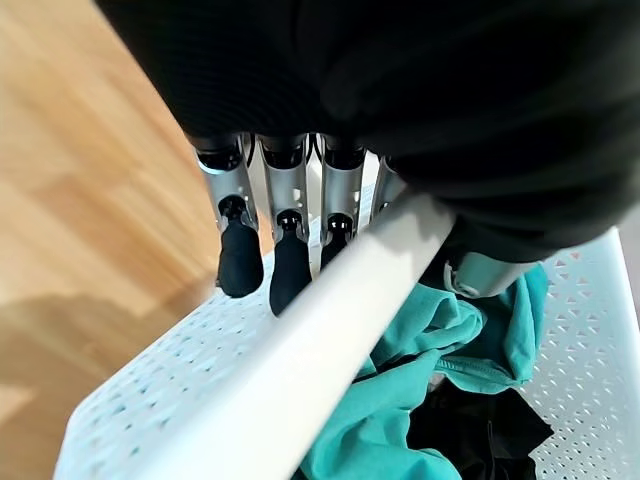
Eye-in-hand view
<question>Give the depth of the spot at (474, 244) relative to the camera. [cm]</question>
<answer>Around 8.4 cm.</answer>
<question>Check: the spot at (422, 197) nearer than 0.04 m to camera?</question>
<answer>no</answer>
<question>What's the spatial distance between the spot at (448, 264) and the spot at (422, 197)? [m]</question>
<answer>Roughly 0.027 m in a straight line.</answer>
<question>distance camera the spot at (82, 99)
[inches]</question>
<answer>It's about 9.2 in away.</answer>
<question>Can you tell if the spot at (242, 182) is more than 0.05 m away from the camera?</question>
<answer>yes</answer>
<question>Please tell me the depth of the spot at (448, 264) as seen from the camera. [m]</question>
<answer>It's about 0.098 m away.</answer>
